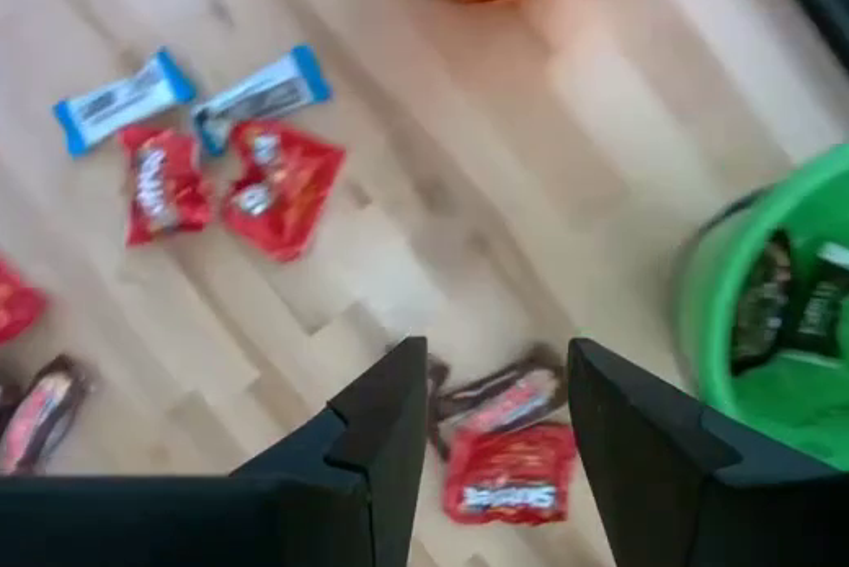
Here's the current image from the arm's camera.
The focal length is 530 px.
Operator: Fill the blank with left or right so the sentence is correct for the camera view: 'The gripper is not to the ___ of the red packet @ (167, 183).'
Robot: left
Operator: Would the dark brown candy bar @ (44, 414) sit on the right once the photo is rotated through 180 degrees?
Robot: yes
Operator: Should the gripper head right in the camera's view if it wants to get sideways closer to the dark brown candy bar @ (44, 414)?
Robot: no
